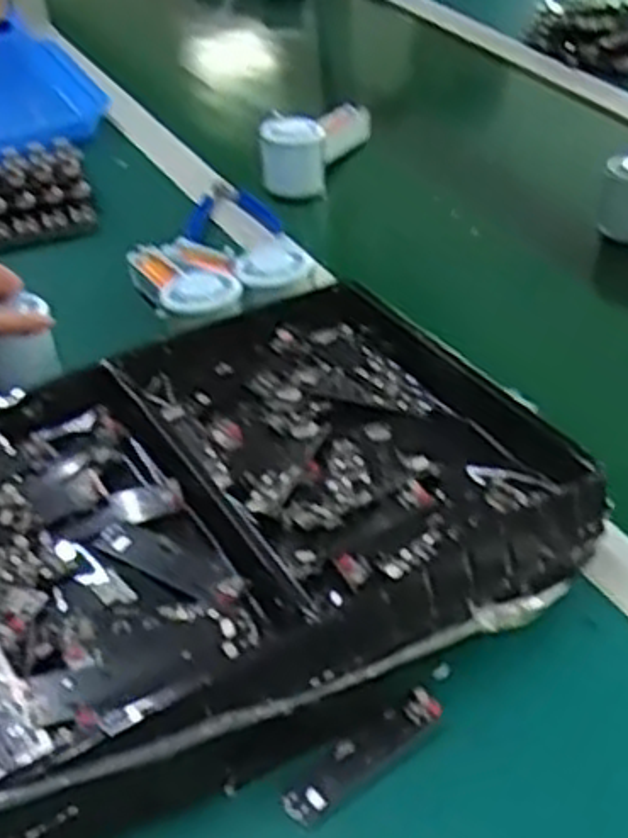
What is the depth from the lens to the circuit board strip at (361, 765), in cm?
53.5
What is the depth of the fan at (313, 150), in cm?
101.9
